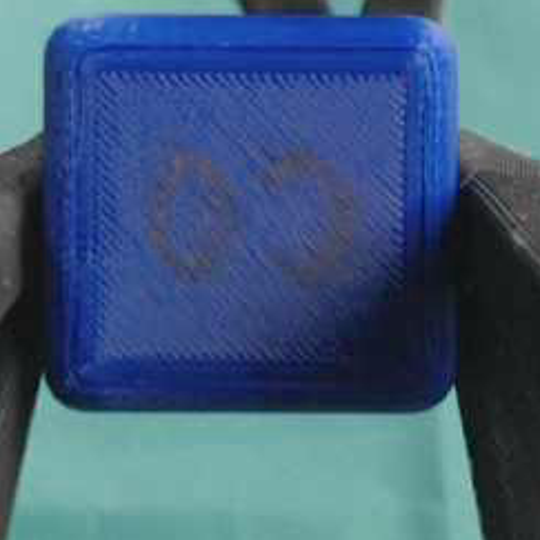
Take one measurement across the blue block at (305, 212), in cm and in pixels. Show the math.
Actual span ~ 4.0 cm
Edges: (46, 211), (449, 214)
Span in pixels = sqrt((449 - 46)**2 + (214 - 211)**2) = 403 px
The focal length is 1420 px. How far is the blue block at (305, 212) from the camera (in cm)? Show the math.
Distance = focal length * actual span / span in pixels = 1420 * 4.0 / 403 = 14.1 cm
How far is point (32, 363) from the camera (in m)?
0.143
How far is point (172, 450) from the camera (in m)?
0.441
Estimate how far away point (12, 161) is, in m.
0.151
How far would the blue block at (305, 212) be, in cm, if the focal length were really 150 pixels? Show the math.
Distance = focal length * actual span / span in pixels = 150 * 4.0 / 403 = 1.5 cm
